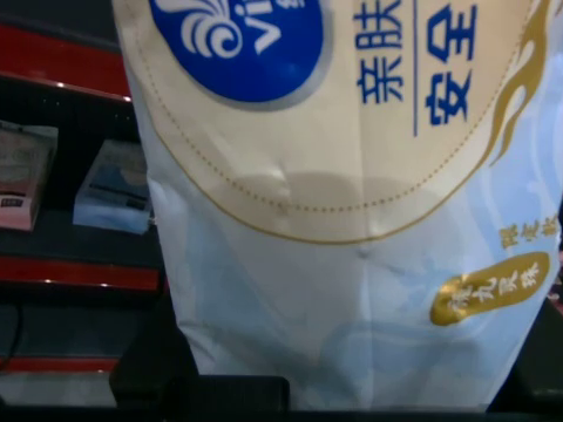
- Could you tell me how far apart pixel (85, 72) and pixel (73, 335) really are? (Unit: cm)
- 78.7 cm
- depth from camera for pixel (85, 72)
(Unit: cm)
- 35.1 cm
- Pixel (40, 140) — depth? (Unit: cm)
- 71.8 cm
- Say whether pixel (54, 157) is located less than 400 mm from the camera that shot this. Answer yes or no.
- no
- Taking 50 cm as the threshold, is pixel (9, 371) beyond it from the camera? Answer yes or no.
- yes
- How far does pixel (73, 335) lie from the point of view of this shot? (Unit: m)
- 0.945 m
